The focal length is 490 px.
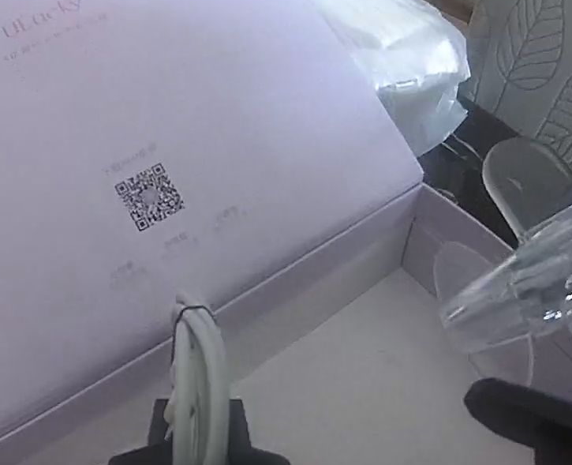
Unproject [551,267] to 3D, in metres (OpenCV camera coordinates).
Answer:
(0.064, 0.006, 0.102)

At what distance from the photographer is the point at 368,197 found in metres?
0.20

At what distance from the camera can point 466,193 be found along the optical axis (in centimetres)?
29.2

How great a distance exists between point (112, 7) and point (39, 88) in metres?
0.05

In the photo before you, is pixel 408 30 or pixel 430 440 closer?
pixel 430 440

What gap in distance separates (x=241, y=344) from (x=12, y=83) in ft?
0.45

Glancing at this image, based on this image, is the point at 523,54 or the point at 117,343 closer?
the point at 117,343

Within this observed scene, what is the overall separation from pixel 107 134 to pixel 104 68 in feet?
0.09

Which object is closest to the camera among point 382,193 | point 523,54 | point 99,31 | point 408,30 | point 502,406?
point 502,406

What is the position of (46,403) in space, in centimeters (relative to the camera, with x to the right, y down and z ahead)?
(-7.7, 5.5, 13.7)

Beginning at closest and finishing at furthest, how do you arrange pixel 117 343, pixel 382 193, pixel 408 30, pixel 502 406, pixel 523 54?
pixel 502 406 < pixel 117 343 < pixel 382 193 < pixel 408 30 < pixel 523 54

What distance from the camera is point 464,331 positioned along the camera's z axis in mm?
106

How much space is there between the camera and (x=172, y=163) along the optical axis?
168mm

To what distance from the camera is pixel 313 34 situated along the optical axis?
204mm

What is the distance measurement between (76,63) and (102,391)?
0.12 metres

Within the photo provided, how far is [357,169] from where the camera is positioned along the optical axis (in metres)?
0.20

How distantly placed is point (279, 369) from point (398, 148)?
11.0cm

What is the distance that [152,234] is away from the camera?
161mm

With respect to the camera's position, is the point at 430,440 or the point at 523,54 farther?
the point at 523,54

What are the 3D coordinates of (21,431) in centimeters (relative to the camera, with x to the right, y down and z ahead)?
(-8.6, 6.6, 13.3)

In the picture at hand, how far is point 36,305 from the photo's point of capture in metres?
0.14

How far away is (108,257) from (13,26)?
0.10 metres

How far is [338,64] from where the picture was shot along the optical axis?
0.20m
